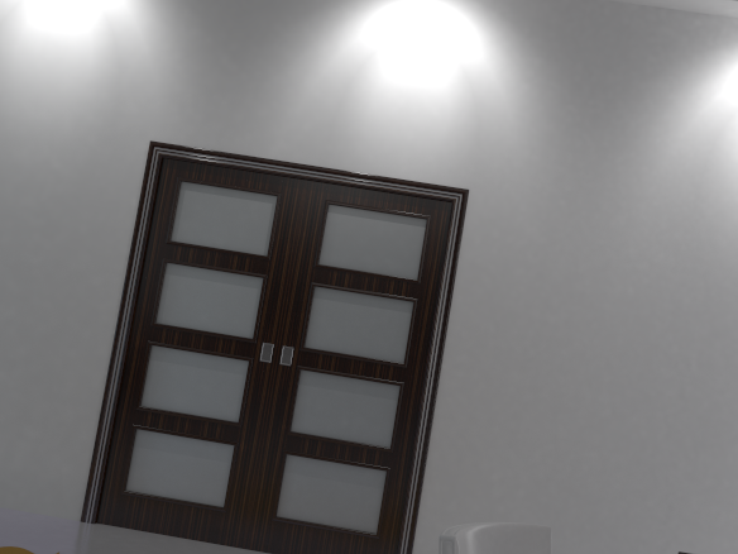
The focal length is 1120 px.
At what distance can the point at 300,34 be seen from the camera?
611 cm

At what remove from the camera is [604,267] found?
232 inches

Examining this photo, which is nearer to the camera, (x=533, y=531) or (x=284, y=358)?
(x=533, y=531)

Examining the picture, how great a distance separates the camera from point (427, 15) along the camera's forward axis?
6.04 metres

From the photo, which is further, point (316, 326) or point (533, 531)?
point (316, 326)

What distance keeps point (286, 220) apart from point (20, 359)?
5.28 feet

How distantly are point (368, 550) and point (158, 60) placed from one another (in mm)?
2875

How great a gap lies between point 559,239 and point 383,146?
1071 millimetres

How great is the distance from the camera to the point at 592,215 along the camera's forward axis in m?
5.91

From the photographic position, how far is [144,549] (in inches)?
226

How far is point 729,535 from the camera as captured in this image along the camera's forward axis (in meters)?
5.79

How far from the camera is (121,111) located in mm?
6187

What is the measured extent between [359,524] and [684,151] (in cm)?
262

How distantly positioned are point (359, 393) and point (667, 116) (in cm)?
222

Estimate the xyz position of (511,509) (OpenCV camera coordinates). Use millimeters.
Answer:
(744, 1207, 5902)

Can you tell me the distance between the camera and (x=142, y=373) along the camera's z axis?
6.14 m

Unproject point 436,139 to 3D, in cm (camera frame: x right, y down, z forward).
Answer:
(37, -74, 601)

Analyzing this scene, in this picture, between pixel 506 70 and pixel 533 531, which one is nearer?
pixel 533 531

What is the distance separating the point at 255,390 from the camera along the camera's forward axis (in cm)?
608

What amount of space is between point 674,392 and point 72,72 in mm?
3688

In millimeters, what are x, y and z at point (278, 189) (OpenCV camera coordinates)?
(-489, -479, 6107)
